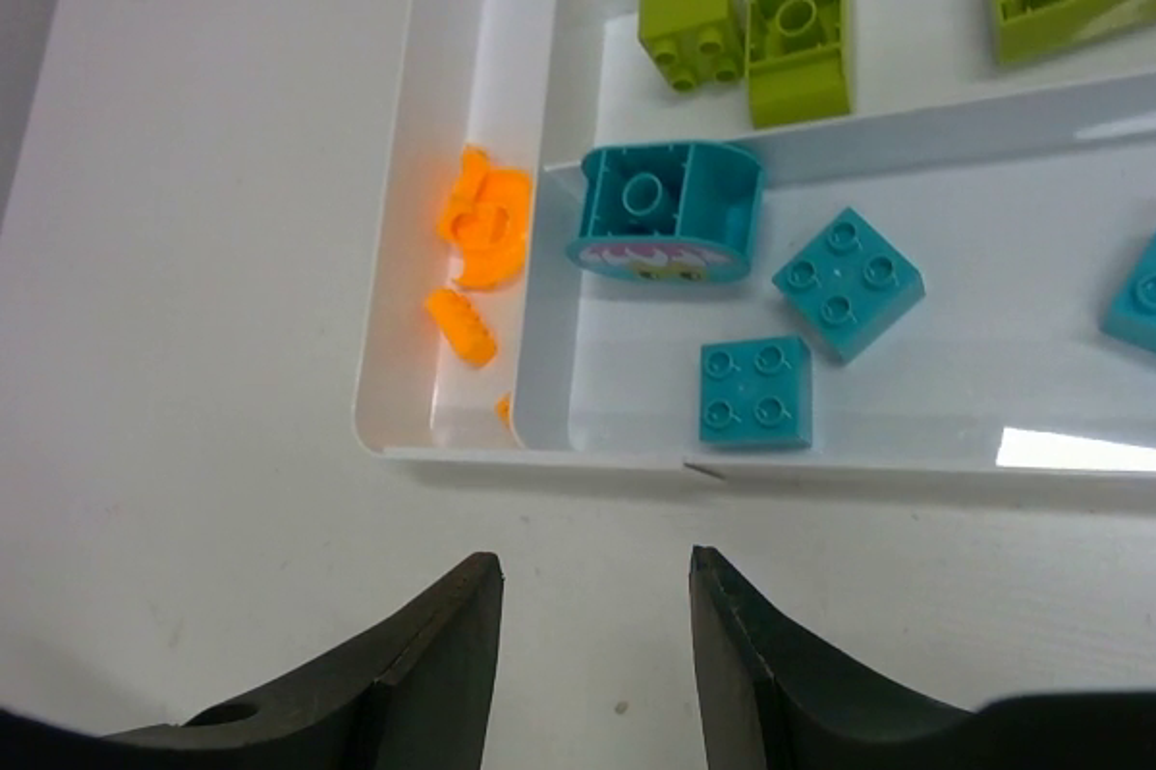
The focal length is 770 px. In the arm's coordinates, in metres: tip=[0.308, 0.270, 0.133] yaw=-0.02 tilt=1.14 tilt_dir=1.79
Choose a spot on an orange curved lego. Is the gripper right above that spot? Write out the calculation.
Orange curved lego: at (487, 217)
Spot straight below the gripper: (763, 590)
Gap right in the image ~ -0.101 m
Gap up in the image ~ 0.150 m
Image right, in the arm's axes = (cos(yaw), sin(yaw)) = (cos(-0.02), sin(-0.02)) = (1.000, -0.020)
Image up, in the arm's axes = (-sin(yaw), cos(yaw)) = (0.020, 1.000)
Move = gap right * image right + gap up * image up = -0.101 * (1.000, -0.020) + 0.150 * (0.020, 1.000) = (-0.098, 0.152) m
Target = tip + move = (0.308, 0.270) + (-0.098, 0.152) = (0.210, 0.422) m
Length of the move = sqrt((-0.098)**2 + 0.152**2) = 0.181 m
Lined up (within 0.02 m)? 0.181 >= 0.02, so no
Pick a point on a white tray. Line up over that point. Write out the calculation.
White tray: at (1023, 184)
Spot straight below the gripper: (763, 590)
Gap right in the image ~ 0.088 m
Gap up in the image ~ 0.116 m
Image right, in the arm's axes = (cos(yaw), sin(yaw)) = (cos(-0.02), sin(-0.02)) = (1.000, -0.020)
Image up, in the arm's axes = (-sin(yaw), cos(yaw)) = (0.020, 1.000)
Move = gap right * image right + gap up * image up = 0.088 * (1.000, -0.020) + 0.116 * (0.020, 1.000) = (0.090, 0.114) m
Target = tip + move = (0.308, 0.270) + (0.090, 0.114) = (0.398, 0.384) m
Length of the move = sqrt(0.090**2 + 0.114**2) = 0.145 m
Lined up before moving (within 0.02 m)? 0.145 >= 0.02, so no
